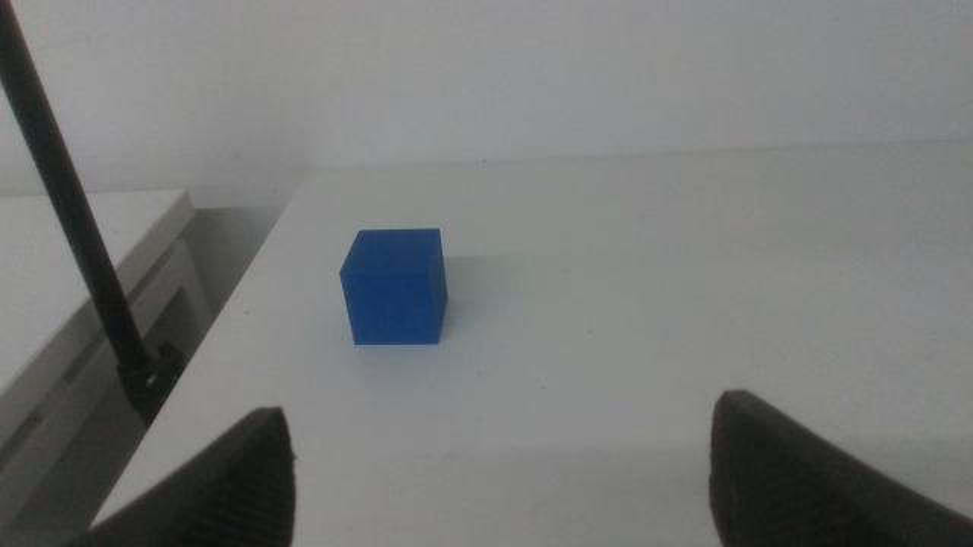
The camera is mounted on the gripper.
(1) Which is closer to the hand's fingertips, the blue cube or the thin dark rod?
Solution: Closest is the blue cube.
